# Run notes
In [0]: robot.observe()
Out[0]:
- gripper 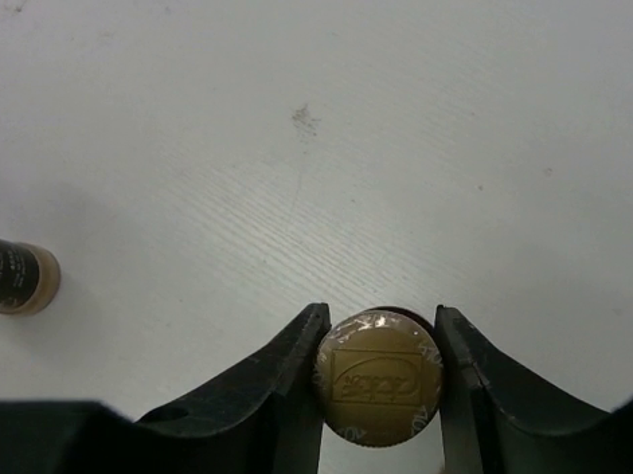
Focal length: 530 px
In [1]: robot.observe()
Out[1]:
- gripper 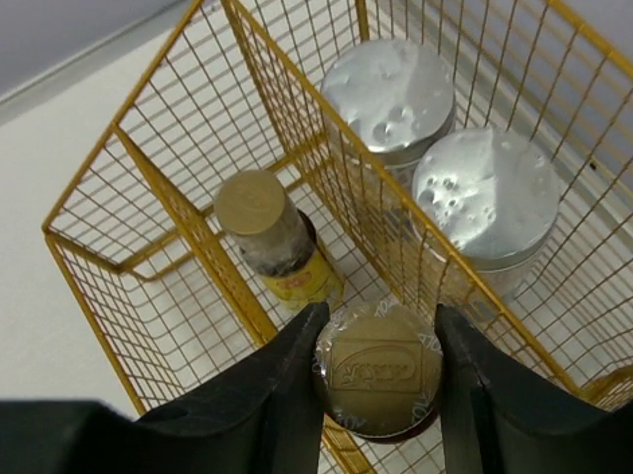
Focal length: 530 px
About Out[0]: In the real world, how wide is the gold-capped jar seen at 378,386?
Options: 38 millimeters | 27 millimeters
27 millimeters
